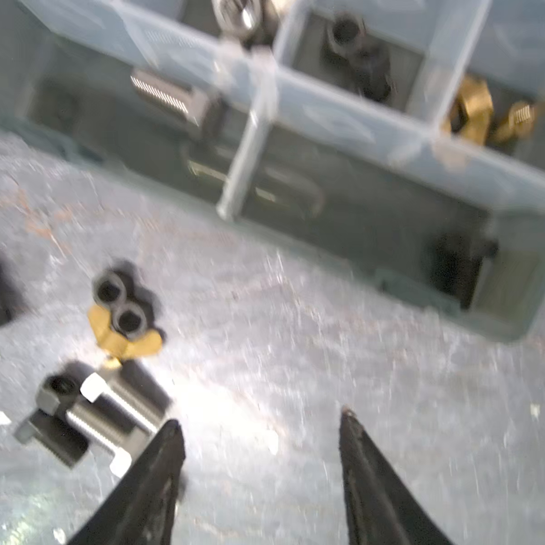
Q1. Report the horizontal and vertical correction that brings the gripper in line with the silver screw at (196, 106).
[A] 4 cm left, 9 cm down
[B] 4 cm left, 9 cm up
[C] 4 cm right, 9 cm up
[D] 4 cm right, 9 cm down
A1. B

Q2. Quick check: fingertips to the silver screw at (196, 106), along the approach axis, how far?
[A] 8 cm
[B] 18 cm
[C] 12 cm
A2. C

